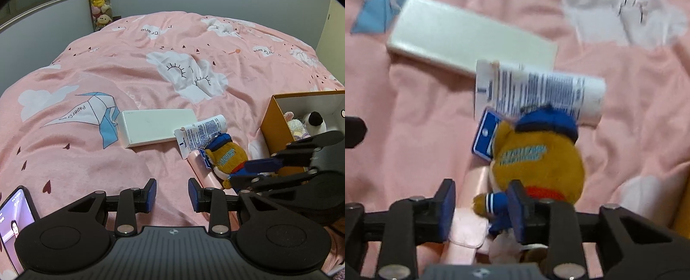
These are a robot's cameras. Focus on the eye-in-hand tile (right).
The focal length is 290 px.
Q: Is the white Vaseline tube seen at (537, 90) farther from the camera than the brown plush bear seen at (537, 161), or is it the other way around?
A: white Vaseline tube
Q: Under 10 centimetres from the camera, the surface at (472, 124)? Yes or no?
A: No.
Q: Which has more distance from the camera: the white box seen at (468, 34) or the pink tube seen at (468, 219)?
A: white box
Q: What is the depth value of the surface at (393, 75) in centimetres?
A: 24.6
